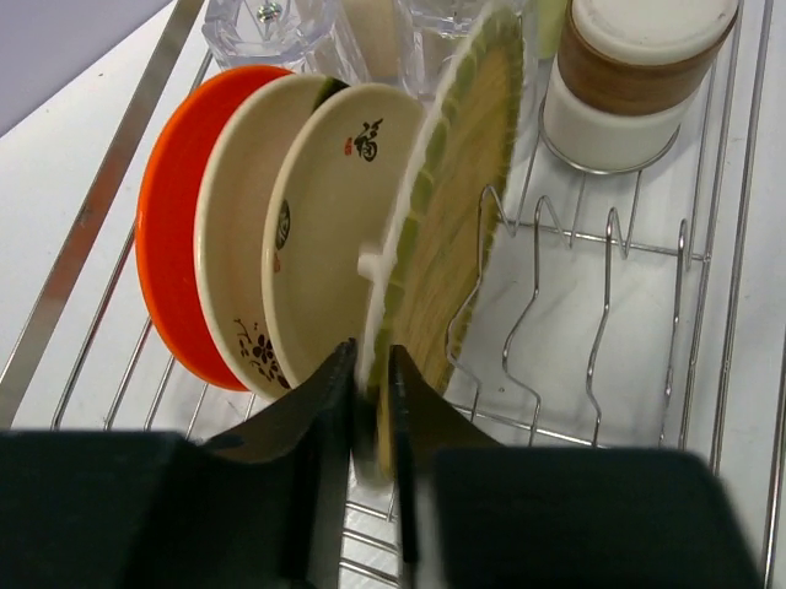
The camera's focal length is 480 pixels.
How far does the zigzag dividers at <606, 288> sit to either side of the jaws? Report lengths in inches. right by 5.0 inches
In gripper-forward terms, how far away is the zigzag dividers at <606, 288> from the tips? Report lengths in inches. 3.8 inches
I need the approach-axis distance from the fingertips to the yellow woven-pattern plate at <448, 227>. Report lengths in inches. 2.2 inches
How far are the gripper fingertips from the orange plate at <165, 239>? Report lengths in inches. 3.5 inches
How far sideways must you move the gripper to be aligned with the yellow woven-pattern plate at <448, 227>? Report lengths in inches. right by 1.1 inches
